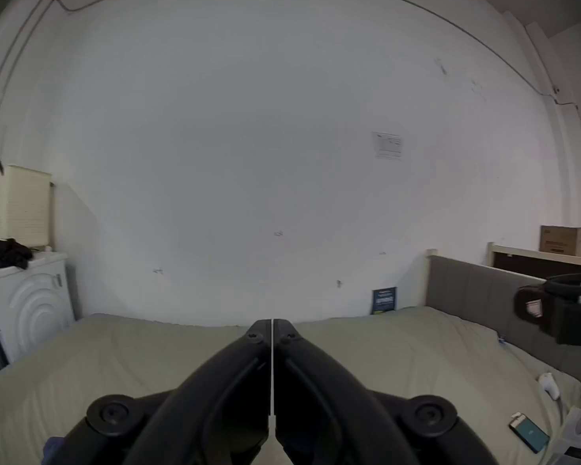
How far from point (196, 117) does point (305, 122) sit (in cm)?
60.3

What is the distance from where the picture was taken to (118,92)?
3.102ft

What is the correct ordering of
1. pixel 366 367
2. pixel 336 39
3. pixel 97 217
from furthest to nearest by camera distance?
pixel 336 39, pixel 97 217, pixel 366 367

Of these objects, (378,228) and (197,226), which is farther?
(378,228)

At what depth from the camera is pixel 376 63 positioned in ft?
3.89

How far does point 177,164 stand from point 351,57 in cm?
129.2

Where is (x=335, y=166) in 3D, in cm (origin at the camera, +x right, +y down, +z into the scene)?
(25.4, -36.2, 118.7)

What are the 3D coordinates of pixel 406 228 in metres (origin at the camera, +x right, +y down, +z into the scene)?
(0.719, -0.017, 1.285)

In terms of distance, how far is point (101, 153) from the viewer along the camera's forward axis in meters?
0.96

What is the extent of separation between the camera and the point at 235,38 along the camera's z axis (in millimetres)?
1039

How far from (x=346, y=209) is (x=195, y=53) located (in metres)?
1.33

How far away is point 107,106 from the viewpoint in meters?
0.94

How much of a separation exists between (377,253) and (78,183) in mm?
1875

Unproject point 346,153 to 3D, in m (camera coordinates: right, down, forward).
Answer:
(0.319, -0.440, 1.192)

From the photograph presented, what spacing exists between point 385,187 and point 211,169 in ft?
3.24

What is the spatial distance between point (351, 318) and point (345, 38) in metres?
1.81

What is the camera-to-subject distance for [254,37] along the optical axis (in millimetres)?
1055

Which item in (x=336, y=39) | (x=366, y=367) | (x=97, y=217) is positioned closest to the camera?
(x=366, y=367)

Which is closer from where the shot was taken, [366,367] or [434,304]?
[366,367]

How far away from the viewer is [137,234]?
1.04m

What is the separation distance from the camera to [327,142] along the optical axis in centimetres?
117.1

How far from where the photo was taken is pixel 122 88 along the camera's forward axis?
0.95 m

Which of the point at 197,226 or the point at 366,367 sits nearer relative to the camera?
the point at 366,367
